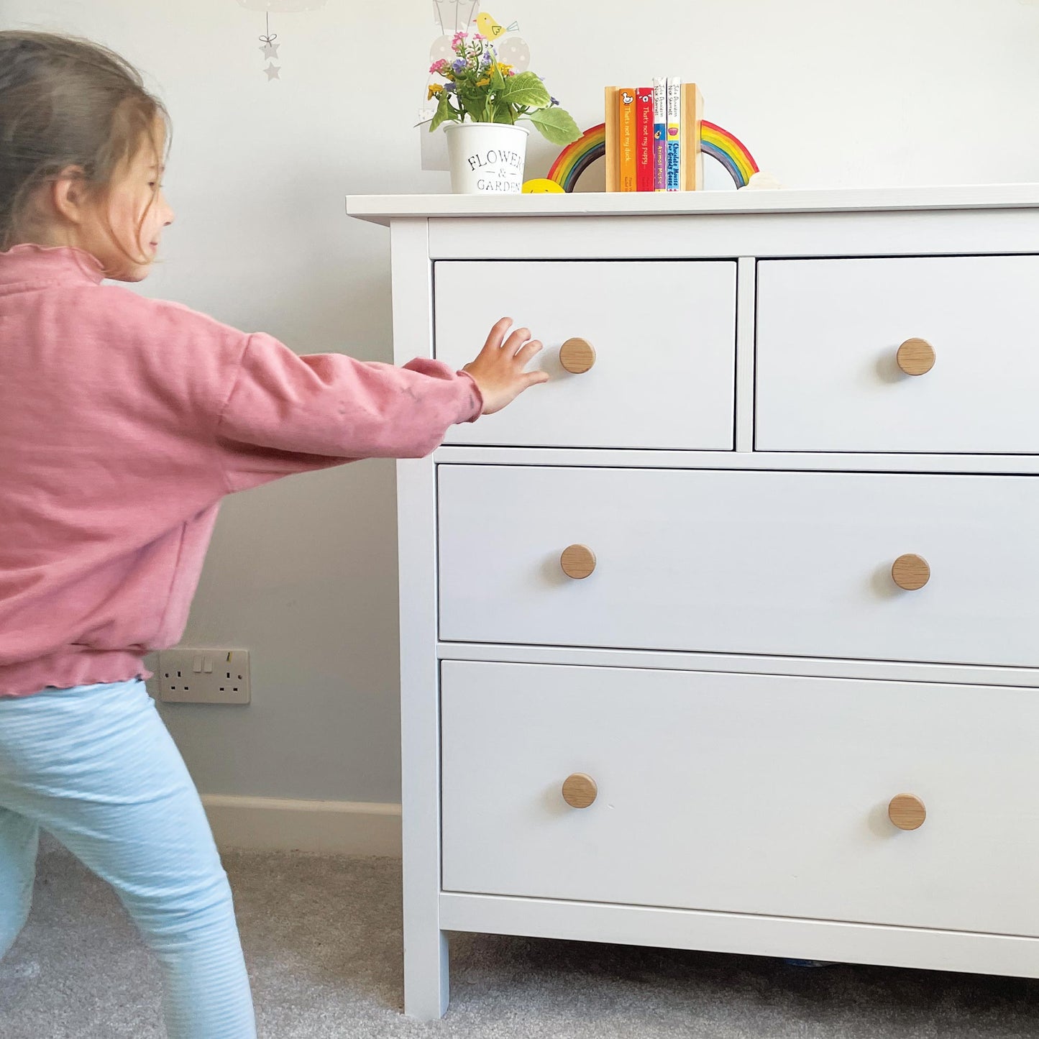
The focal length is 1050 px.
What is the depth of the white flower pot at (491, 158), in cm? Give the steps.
Opposite edges: (447, 154), (525, 154)
True span ≈ 9.5 cm
Span in pixels = 525 - 447 = 78 px
Distance = focal length * true span / span in pixels = 1050 * 9.5 / 78 = 127.9 cm
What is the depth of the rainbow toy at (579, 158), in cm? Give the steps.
Opposite edges: (604, 124), (554, 182)
True span ≈ 10.5 cm
Span in pixels = sqrt((604 - 554)^2 + (182 - 124)^2) = 77 px
Distance = focal length * true span / span in pixels = 1050 * 10.5 / 77 = 143.2 cm
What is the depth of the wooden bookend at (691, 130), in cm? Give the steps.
Opposite edges: (692, 83), (691, 191)
True span ≈ 13.4 cm
Span in pixels = sqrt((692 - 691)^2 + (191 - 83)^2) = 108 px
Distance = focal length * true span / span in pixels = 1050 * 13.4 / 108 = 130.3 cm
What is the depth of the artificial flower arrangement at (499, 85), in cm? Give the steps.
Opposite edges: (427, 118), (580, 136)
True span ≈ 19.1 cm
Span in pixels = sqrt((580 - 427)^2 + (136 - 118)^2) = 154 px
Distance = focal length * true span / span in pixels = 1050 * 19.1 / 154 = 130.2 cm
